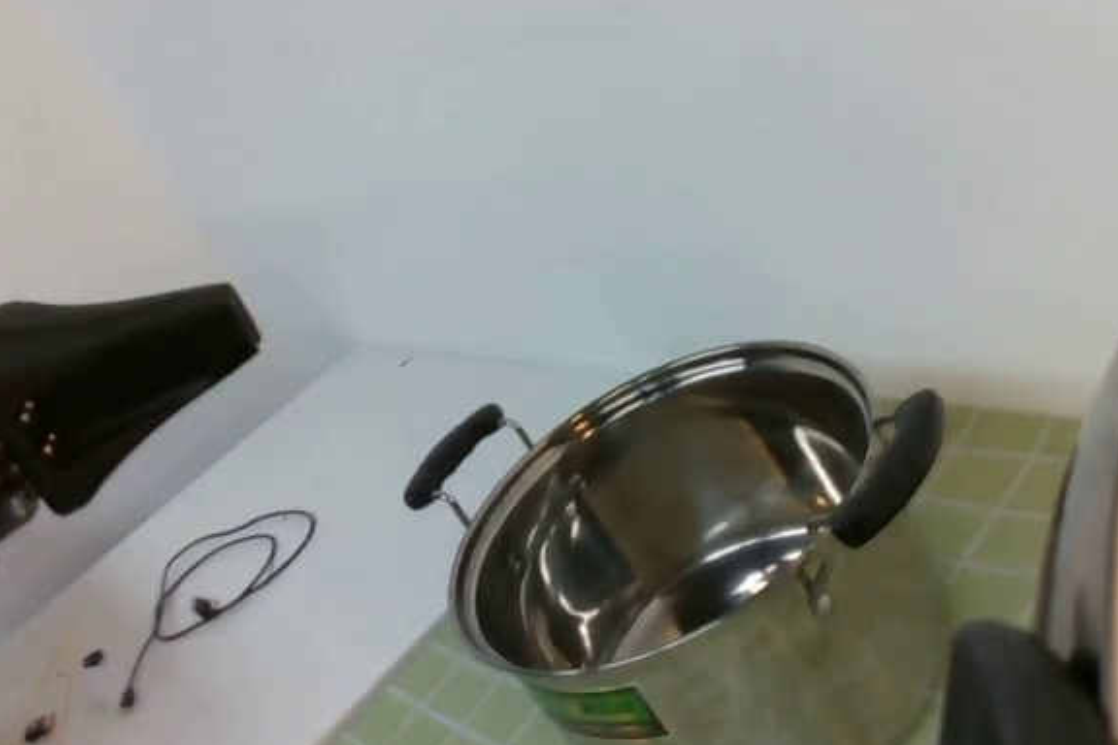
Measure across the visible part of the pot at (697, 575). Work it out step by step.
True size ~ 21.4 cm
Edge pixels: (473, 652), (918, 541)
Size in pixels = sqrt((918 - 473)**2 + (652 - 541)**2) = 459 px
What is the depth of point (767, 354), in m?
0.638
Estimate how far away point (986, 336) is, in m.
0.701
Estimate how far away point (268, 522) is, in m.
1.127
